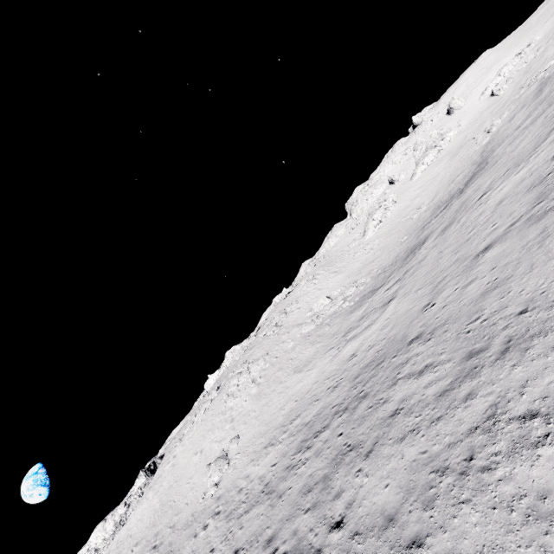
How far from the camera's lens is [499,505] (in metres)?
5.66

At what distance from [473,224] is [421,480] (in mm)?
17967

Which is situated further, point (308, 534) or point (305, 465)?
point (305, 465)

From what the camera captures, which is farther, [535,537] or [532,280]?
[532,280]

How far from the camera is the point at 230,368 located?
46625 millimetres

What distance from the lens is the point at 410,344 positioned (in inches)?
550

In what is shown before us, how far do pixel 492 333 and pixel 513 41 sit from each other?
2945 inches

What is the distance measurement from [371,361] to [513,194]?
46.2ft

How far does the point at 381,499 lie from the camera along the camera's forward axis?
27.0 feet

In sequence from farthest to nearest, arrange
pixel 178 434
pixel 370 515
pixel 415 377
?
pixel 178 434, pixel 415 377, pixel 370 515

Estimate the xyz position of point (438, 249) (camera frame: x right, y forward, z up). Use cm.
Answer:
(1270, 2180, 215)

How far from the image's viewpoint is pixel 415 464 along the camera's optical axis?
8164 millimetres

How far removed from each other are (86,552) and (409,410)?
43306 mm

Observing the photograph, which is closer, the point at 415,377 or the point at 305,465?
the point at 415,377

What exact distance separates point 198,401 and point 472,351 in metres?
52.3

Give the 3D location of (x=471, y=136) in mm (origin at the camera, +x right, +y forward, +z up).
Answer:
(31461, 44844, 22772)

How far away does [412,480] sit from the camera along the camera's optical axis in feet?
25.7

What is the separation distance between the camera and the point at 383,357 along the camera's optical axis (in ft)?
50.9

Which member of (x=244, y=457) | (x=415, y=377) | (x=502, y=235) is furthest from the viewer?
(x=244, y=457)

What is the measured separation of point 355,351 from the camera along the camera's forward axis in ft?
66.5

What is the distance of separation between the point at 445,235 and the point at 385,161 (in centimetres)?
5861

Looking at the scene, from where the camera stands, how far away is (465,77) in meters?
62.6

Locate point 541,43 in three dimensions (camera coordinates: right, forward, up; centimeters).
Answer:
(4230, 4431, 3732)
